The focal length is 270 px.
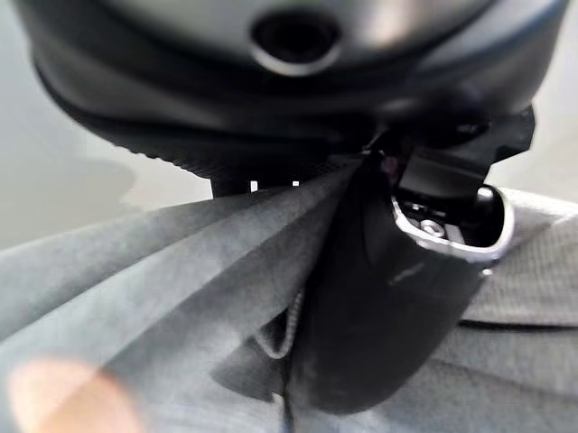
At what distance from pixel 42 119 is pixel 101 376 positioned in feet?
0.563

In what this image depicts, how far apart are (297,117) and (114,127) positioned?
0.134ft

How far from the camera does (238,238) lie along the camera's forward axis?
0.242 feet

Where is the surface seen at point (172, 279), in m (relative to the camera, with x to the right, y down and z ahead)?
(-0.033, 0.013, 0.071)

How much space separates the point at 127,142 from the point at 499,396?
125 millimetres

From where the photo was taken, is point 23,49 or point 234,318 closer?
point 234,318

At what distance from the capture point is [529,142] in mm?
67

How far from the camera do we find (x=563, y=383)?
0.077 metres

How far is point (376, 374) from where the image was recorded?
3.19 inches

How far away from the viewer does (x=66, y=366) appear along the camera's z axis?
71 millimetres

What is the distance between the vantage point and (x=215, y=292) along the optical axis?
0.073 metres

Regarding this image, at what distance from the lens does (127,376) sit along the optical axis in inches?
2.68

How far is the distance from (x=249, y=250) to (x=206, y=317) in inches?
0.84

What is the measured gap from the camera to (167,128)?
6.2cm

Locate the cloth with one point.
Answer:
(135,288)

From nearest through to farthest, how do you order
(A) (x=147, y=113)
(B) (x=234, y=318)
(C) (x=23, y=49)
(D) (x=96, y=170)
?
(A) (x=147, y=113)
(B) (x=234, y=318)
(C) (x=23, y=49)
(D) (x=96, y=170)

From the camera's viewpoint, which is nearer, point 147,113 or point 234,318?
point 147,113

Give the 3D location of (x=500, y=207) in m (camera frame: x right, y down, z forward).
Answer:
(0.050, -0.005, 0.069)
